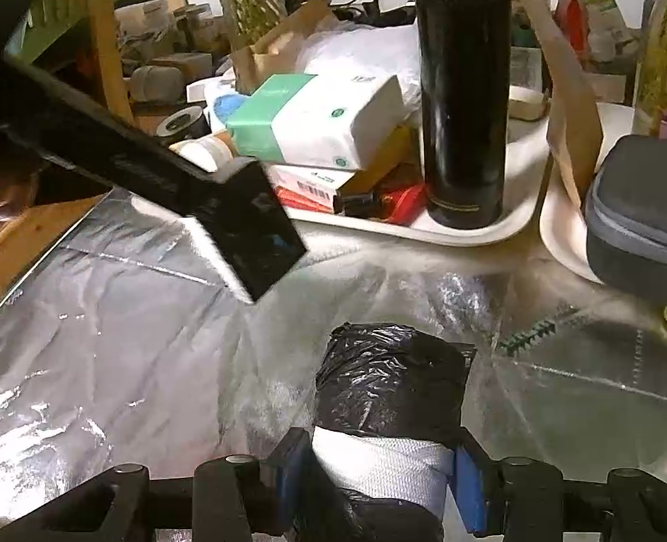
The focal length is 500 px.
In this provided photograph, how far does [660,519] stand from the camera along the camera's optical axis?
2.46 inches

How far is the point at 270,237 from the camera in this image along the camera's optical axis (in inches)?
11.54

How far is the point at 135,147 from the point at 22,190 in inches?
2.53

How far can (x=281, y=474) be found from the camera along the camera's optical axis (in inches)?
3.94

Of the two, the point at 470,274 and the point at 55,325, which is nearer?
the point at 470,274

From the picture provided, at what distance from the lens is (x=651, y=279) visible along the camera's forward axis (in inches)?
10.79

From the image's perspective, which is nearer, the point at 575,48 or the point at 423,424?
the point at 423,424

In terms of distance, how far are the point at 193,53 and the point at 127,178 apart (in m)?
0.986

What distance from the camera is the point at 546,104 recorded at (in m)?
0.527

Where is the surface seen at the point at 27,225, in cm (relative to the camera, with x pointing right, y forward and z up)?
(-45.8, 65.8, 7.7)

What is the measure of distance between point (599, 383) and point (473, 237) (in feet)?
0.483

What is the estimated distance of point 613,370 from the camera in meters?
0.284

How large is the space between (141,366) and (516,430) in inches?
10.49

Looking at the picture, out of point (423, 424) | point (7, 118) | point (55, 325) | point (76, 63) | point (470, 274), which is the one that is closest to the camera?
point (423, 424)

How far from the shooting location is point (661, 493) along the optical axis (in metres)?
0.069

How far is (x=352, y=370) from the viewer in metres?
0.131

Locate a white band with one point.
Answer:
(381, 468)

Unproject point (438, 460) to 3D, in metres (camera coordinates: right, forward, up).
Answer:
(0.025, 0.115, -0.046)
